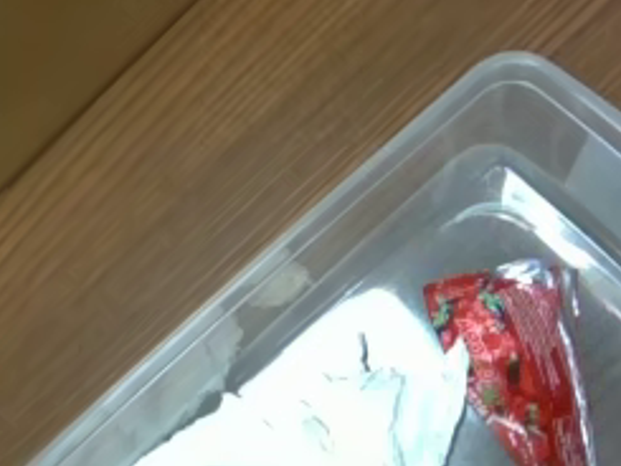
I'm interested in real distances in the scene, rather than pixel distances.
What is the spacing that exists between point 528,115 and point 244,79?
0.172 m

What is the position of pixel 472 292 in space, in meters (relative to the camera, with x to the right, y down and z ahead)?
(0.072, 0.028, 0.388)

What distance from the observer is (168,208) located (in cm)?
45.7

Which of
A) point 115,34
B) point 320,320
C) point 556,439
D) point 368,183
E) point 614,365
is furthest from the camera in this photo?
point 115,34

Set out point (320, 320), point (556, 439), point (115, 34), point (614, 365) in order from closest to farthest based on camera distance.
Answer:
point (556, 439) < point (614, 365) < point (320, 320) < point (115, 34)

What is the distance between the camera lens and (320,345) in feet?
1.357

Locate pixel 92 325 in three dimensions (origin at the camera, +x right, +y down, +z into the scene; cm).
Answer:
(-12.3, 5.2, 44.8)

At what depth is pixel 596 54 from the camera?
0.435 meters

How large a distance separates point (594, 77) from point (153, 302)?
0.828 feet

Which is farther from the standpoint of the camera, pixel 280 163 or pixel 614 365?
pixel 280 163

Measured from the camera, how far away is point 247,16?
18.82 inches

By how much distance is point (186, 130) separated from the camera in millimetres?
467

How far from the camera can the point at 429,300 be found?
15.50 inches

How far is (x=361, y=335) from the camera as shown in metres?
0.409

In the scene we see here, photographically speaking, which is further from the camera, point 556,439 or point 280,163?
point 280,163

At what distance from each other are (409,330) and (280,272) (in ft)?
0.279

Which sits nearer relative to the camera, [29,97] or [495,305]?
[495,305]

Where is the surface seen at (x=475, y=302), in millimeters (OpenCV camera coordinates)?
(73, 32, 387)

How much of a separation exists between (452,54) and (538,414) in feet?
0.627

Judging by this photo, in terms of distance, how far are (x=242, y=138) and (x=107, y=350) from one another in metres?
0.139

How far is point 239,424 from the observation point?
40.4 centimetres

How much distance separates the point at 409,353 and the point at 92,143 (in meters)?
0.221

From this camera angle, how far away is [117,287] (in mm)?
451
